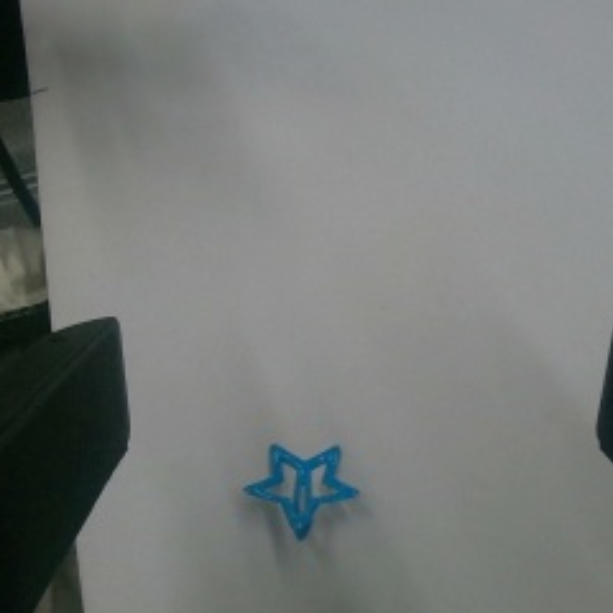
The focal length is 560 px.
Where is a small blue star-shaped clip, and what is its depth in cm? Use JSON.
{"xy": [302, 504], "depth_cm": 15.7}
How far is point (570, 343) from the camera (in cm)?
18.5
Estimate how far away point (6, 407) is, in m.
0.068
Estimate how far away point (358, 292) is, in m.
0.202
